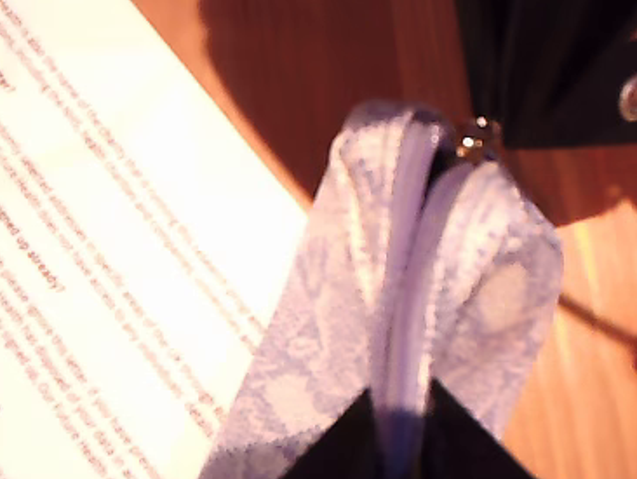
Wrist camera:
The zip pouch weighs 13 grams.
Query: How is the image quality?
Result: Blurry, with warm, bright lighting
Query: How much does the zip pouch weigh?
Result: The zip pouch weighs 13 grams.
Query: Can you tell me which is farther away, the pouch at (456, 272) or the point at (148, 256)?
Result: point at (148, 256)
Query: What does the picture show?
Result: A pale purple patterned zip pouch sits on a wooden surface beside a printed sheet of paper, with a black object at the top right.
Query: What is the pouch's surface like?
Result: Mottled pale and purple pattern
